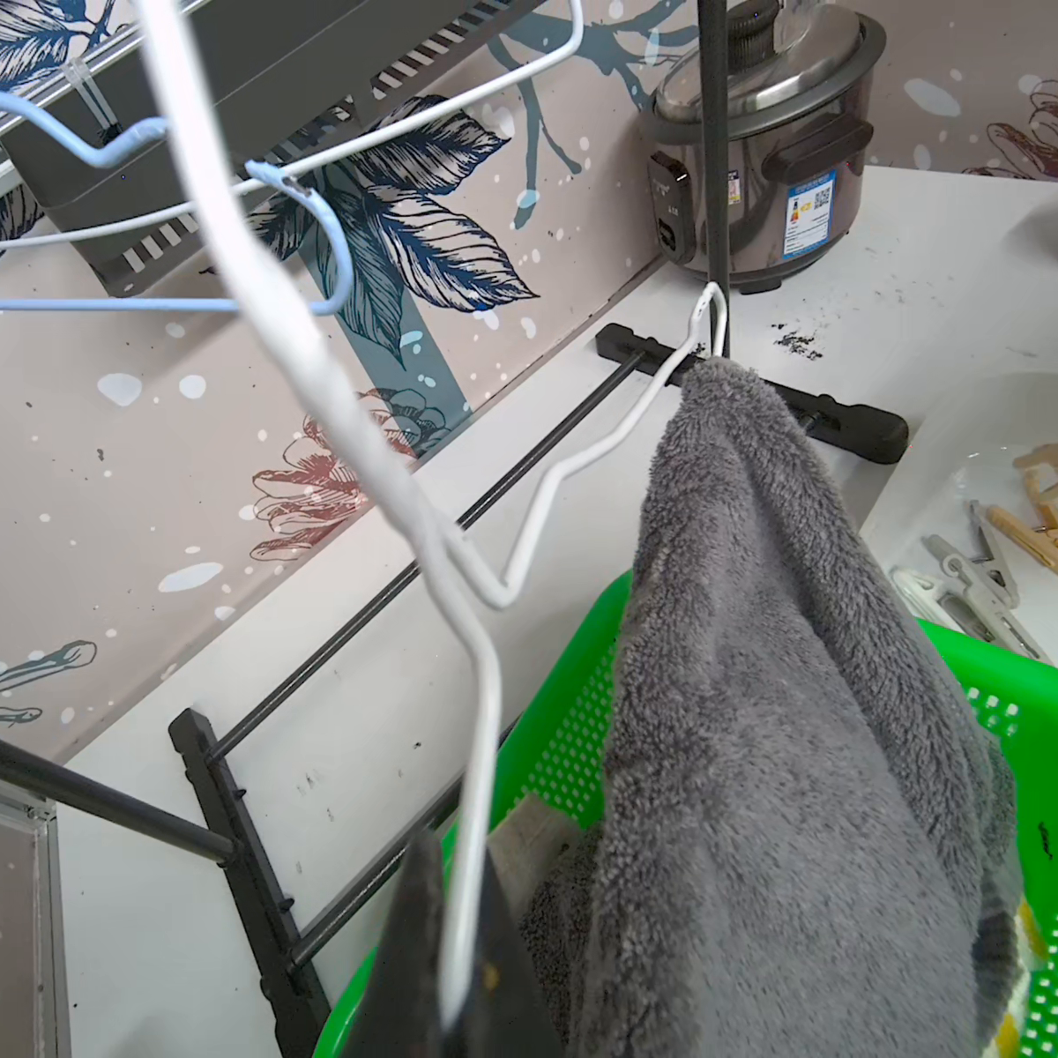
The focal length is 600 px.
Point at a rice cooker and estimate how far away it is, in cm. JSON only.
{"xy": [802, 130], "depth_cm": 52.1}
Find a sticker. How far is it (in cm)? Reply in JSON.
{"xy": [814, 196], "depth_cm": 55.2}
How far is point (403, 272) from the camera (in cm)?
63.0
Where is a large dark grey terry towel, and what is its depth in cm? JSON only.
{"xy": [785, 905], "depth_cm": 14.2}
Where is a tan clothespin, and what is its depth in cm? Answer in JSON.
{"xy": [1055, 548], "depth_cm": 37.4}
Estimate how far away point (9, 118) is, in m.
0.384
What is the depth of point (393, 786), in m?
0.464
